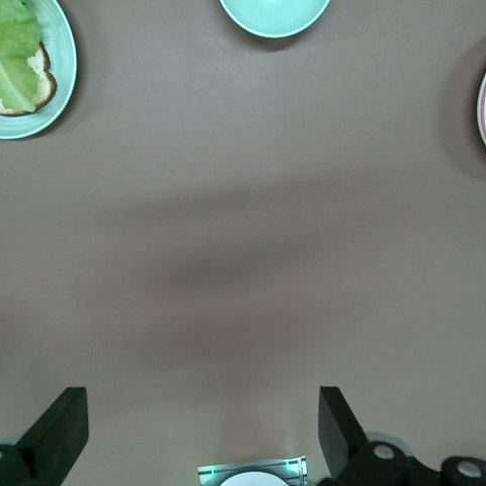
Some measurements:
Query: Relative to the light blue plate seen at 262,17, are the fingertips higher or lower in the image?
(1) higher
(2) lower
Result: 2
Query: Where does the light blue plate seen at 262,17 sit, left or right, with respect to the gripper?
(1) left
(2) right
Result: 2
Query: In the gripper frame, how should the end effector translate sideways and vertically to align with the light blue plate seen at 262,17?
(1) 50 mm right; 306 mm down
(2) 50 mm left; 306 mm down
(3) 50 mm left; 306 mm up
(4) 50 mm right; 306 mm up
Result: 4
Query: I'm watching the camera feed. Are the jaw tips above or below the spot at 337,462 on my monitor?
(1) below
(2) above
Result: 2
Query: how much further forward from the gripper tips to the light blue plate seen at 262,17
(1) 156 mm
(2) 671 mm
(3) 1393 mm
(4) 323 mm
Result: 4
